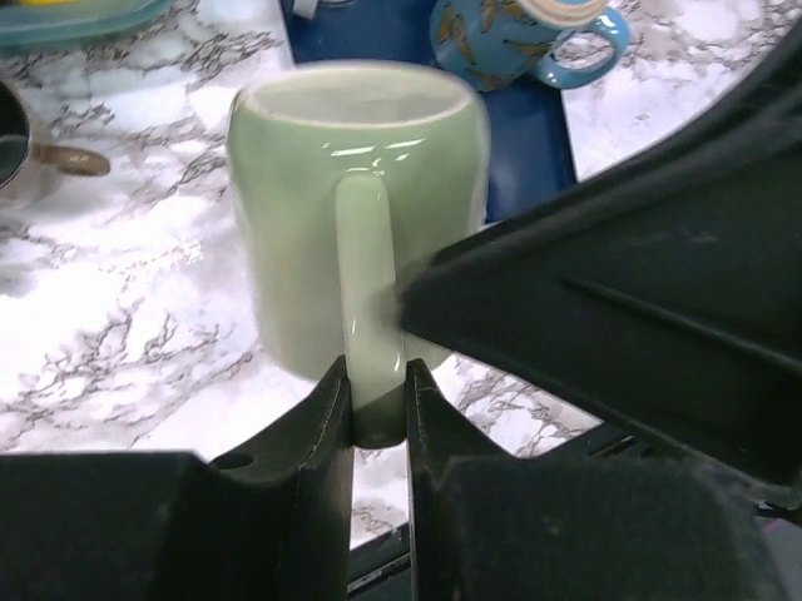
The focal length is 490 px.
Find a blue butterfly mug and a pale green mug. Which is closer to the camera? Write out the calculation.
Blue butterfly mug: at (491, 43), depth ≈ 32.3 cm
Pale green mug: at (357, 157), depth ≈ 12.7 cm
Comparison: 12.7 < 32.3
Answer: pale green mug
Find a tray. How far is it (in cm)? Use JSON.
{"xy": [389, 30], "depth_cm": 36.8}
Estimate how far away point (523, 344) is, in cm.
10.3
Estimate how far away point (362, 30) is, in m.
0.362
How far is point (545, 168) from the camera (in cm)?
41.7
